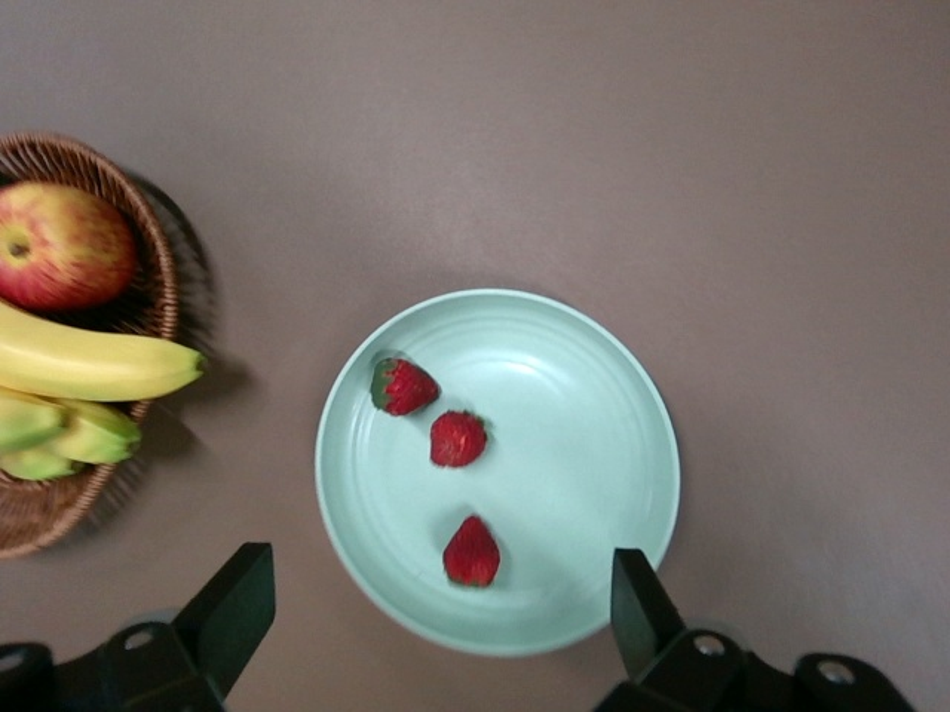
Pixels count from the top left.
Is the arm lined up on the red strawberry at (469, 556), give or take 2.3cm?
no
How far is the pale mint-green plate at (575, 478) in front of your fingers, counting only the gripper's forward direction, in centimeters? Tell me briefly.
About 15.5cm.
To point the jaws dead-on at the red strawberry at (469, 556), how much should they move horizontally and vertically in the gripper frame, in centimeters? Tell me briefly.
You'd move 0.5cm right and 5.6cm down.
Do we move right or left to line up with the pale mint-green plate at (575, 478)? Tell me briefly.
Should be right.
